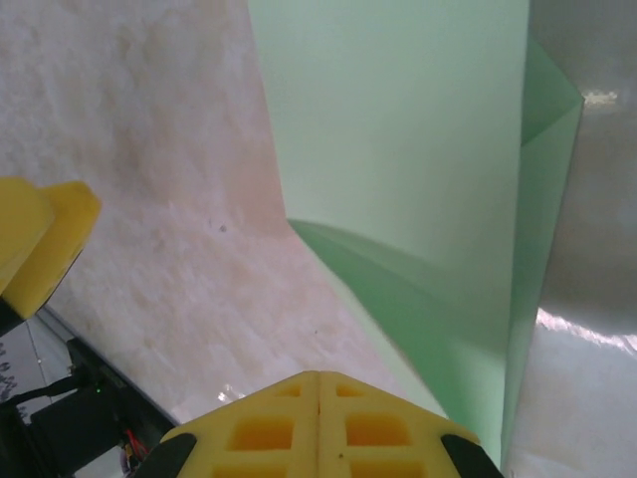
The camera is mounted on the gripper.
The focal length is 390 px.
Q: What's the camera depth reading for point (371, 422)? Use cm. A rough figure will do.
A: Roughly 7 centimetres
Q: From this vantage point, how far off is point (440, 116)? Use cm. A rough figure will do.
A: Roughly 11 centimetres
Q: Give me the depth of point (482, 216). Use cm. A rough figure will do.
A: Roughly 11 centimetres
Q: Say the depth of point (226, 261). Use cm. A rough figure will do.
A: Roughly 19 centimetres
